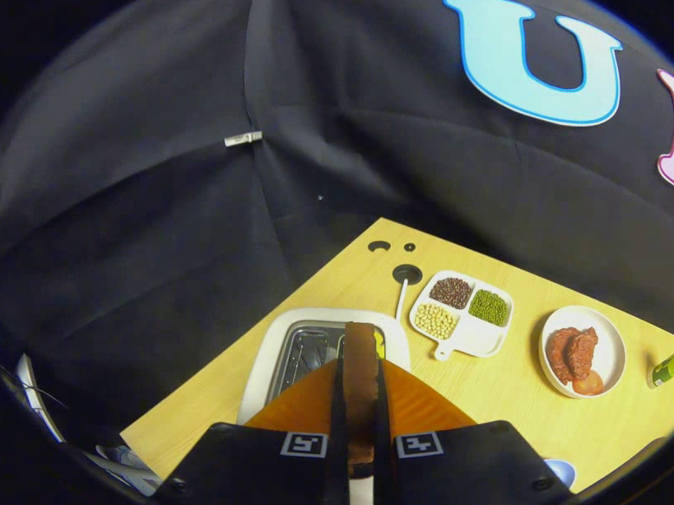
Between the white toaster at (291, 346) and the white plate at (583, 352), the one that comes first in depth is the white toaster.
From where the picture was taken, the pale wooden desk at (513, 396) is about 26 centimetres away.
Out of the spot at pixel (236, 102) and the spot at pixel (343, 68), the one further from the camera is the spot at pixel (236, 102).
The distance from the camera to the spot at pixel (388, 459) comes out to 6 centimetres.
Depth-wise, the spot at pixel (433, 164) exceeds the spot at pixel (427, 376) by 18 centimetres.
